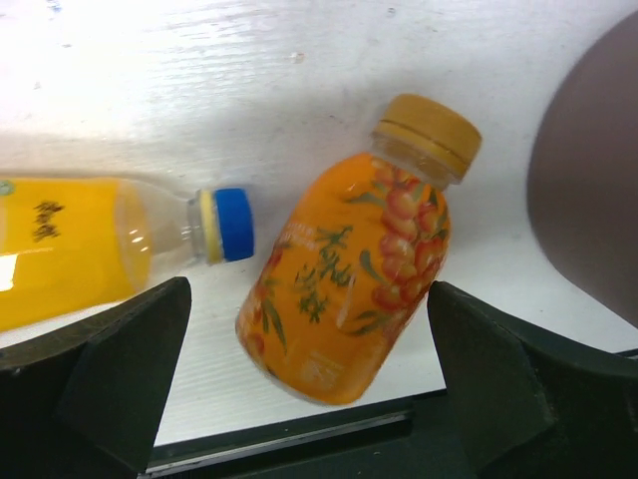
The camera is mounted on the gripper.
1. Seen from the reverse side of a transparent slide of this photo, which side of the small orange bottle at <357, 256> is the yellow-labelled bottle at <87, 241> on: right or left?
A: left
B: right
B
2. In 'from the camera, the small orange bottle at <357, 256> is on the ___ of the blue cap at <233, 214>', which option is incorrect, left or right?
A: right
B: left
B
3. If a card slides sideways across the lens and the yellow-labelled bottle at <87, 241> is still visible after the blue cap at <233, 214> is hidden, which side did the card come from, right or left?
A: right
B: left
A
